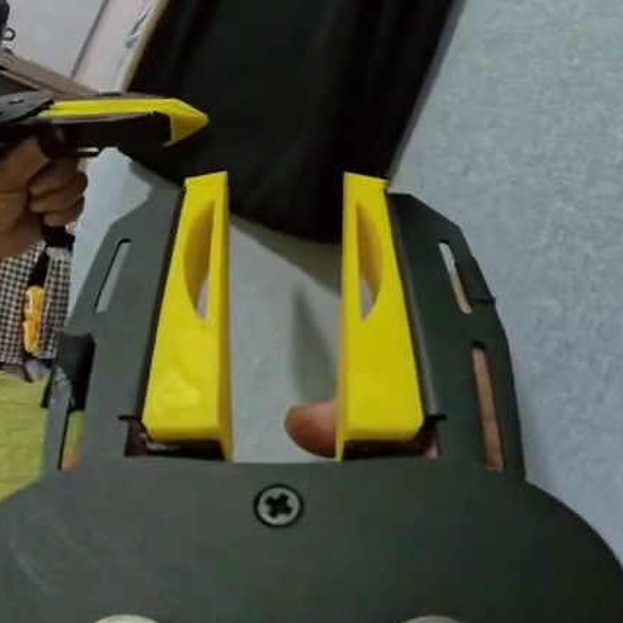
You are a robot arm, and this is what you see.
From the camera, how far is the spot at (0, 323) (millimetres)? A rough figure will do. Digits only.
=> 1118
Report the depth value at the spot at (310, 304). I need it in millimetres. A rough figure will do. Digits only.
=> 215
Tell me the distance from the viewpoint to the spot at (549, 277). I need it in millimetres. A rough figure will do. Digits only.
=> 140
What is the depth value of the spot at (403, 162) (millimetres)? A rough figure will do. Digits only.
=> 183
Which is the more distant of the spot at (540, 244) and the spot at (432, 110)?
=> spot at (432, 110)
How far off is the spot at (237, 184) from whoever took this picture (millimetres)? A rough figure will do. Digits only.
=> 240
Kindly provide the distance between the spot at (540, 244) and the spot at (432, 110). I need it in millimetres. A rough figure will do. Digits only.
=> 83
